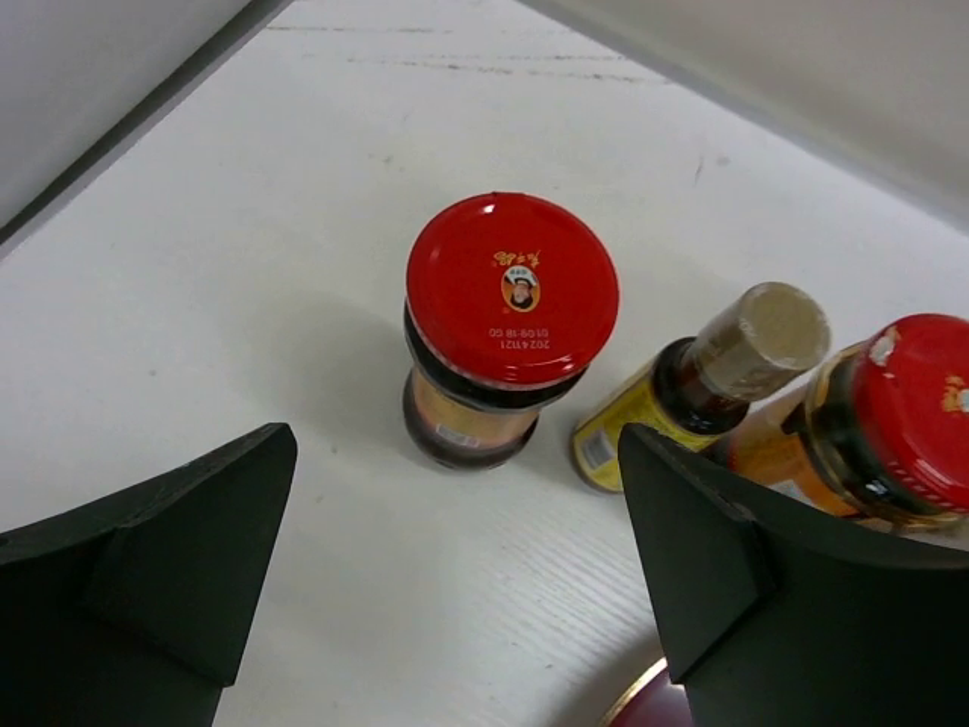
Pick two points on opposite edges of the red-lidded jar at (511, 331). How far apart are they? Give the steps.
True size ≈ 6.5 cm
Edges: (404, 329), (610, 333)
Size in the image = √((610 - 404)² + (333 - 329)²) = 206 px
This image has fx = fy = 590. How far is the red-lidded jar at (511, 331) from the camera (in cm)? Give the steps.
Distance = focal length × true size / size in the image = 590 × 6.5 / 206 = 18.6 cm
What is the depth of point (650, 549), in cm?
12.5
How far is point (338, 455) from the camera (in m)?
0.287
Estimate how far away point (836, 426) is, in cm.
19.7
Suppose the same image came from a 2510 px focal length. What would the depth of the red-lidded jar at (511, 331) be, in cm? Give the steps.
Distance = focal length × true size / size in the image = 2510 × 6.5 / 206 = 79.2 cm
